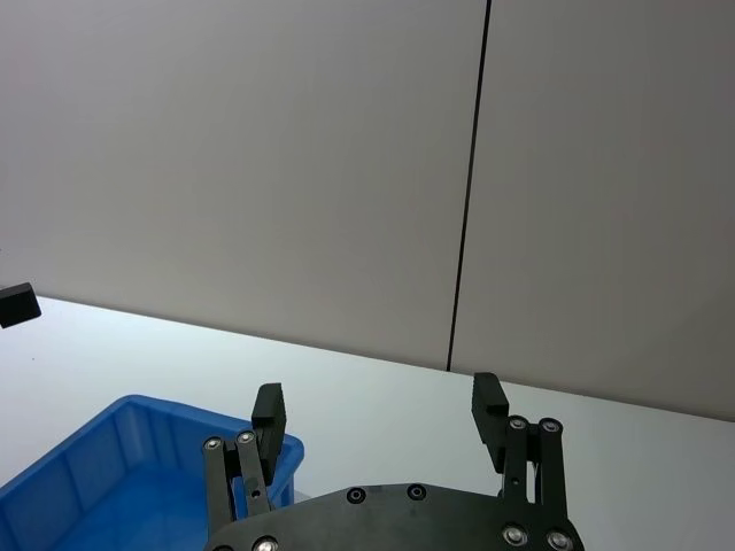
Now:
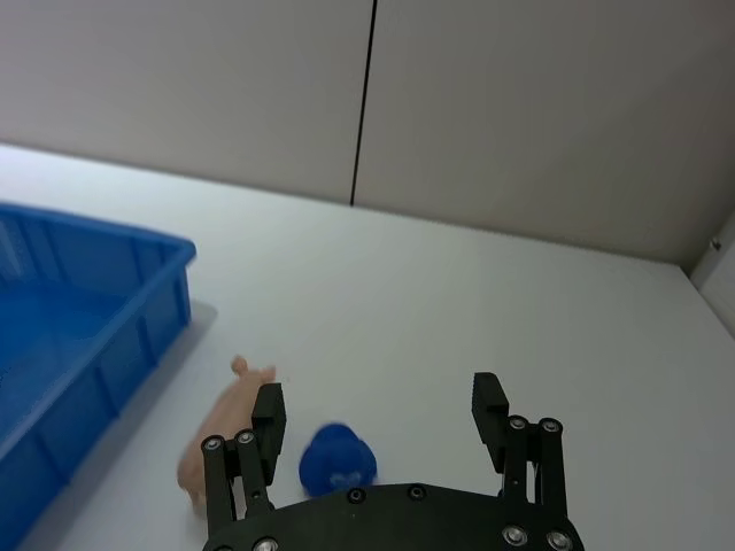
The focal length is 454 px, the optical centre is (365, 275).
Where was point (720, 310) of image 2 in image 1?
out of view
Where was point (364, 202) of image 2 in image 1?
[461, 367]
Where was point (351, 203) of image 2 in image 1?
[448, 369]
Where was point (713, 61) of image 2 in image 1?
out of view
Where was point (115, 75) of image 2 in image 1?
[233, 256]
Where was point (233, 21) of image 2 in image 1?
[337, 210]
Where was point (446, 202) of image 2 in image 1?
[549, 368]
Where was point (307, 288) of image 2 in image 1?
[410, 476]
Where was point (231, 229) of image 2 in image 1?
[331, 401]
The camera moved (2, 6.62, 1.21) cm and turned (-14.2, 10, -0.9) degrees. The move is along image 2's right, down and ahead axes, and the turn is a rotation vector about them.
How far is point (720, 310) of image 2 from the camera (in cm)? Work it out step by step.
Same point in image 1: out of view, so can't triangulate
Depth by eye ≈ 48.7 cm
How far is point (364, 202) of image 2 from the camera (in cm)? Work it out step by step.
Same point in image 1: (461, 367)
Lens distortion: small
With the camera's turn undone = (461, 367) rotated by (14.2, -10, 0.9) degrees = (378, 253)
Disparity in y = 253 - 202 = 51 px
Pixels from centre = 253 - 275 = -22 px
Depth = (focal length · move down - pixels from centre · move ahead) / disparity = (454 · 6.62 - (-22) · 1.21) / 51 = (3005.48 - (-26.62)) / 51 = 3032.1 / 51 = 59.5 cm
